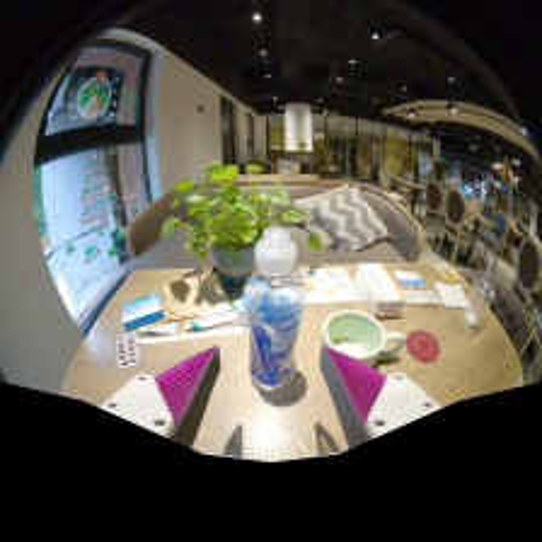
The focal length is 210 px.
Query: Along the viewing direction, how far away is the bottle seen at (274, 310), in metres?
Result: 0.207 metres
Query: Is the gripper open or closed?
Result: Open
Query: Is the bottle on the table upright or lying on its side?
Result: Upright
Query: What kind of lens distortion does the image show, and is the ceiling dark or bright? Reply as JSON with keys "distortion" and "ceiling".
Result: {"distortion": "fisheye", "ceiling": "dark"}
